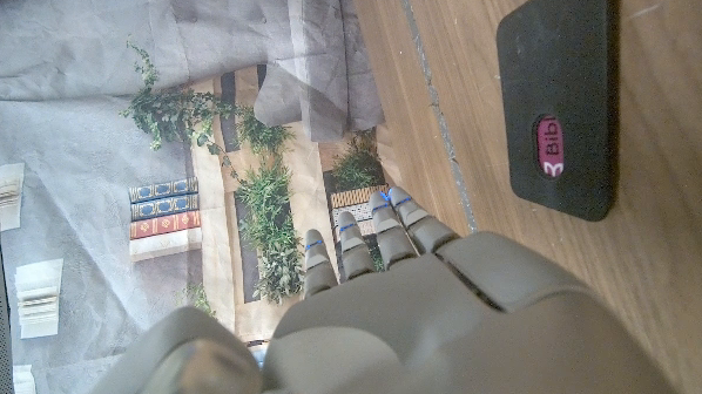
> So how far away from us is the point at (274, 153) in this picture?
525 mm
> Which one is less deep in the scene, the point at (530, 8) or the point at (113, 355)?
The point at (530, 8)
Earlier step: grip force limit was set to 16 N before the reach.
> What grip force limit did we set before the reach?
The grip force limit was set to 16 N.
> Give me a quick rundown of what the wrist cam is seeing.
A grey robot hand with blue marks on its fingers is reaching over a wood-grain surface. To one side is a wrinkled printed sheet showing shelves, green plants and books. On the other side there's a flat black item with a pink label showing through a cutout.
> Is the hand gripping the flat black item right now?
No, the black item is lying apart from the fingers.
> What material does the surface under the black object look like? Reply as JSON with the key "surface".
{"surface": "wood grain"}
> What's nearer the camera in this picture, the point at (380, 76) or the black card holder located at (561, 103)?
The black card holder located at (561, 103)
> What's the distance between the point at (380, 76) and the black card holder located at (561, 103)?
407 mm
